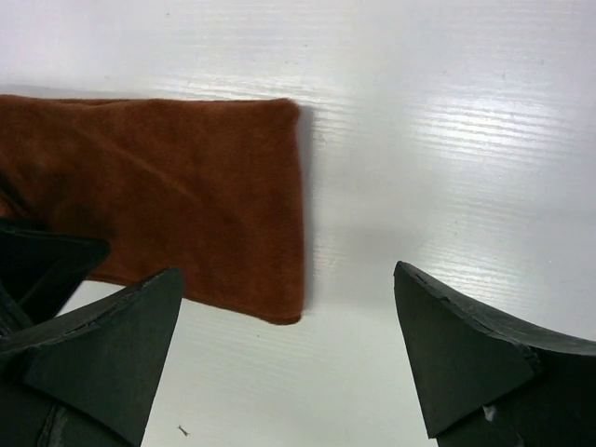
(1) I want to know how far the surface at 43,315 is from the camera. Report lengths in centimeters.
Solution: roughly 22.6 cm
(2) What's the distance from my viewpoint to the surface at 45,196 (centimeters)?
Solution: roughly 29.7 cm
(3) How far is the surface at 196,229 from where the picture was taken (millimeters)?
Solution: roughly 273 mm
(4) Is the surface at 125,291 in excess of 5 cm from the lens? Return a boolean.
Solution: true
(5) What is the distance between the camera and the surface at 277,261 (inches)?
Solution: roughly 10.5 in
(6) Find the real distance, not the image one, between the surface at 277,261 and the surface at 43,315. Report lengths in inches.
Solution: roughly 6.0 in
